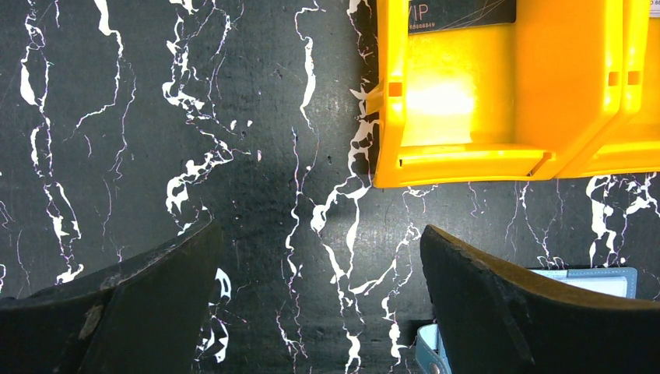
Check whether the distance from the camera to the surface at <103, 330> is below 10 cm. Yes.
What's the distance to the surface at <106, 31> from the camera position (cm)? 23.2 cm.
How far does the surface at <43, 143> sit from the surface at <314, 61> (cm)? 20.4 cm.
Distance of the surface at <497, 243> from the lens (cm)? 26.0 cm.
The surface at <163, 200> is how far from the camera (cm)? 24.8 cm.
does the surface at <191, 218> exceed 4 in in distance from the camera Yes.
